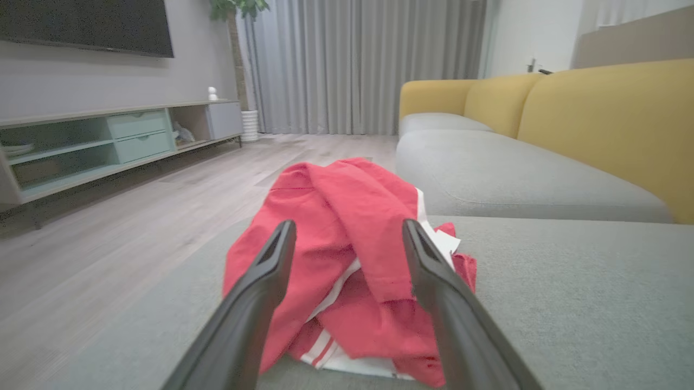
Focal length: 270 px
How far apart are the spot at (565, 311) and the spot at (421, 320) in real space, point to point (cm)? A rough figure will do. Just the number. 15
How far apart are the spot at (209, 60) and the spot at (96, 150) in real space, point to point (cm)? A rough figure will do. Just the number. 165
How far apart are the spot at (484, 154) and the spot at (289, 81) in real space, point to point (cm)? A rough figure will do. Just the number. 325
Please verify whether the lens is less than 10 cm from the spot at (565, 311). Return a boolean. false
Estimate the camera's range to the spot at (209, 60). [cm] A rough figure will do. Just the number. 271
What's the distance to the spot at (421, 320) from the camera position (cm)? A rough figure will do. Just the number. 19
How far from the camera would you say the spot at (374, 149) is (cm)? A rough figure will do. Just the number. 268
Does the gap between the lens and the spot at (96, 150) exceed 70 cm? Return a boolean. true
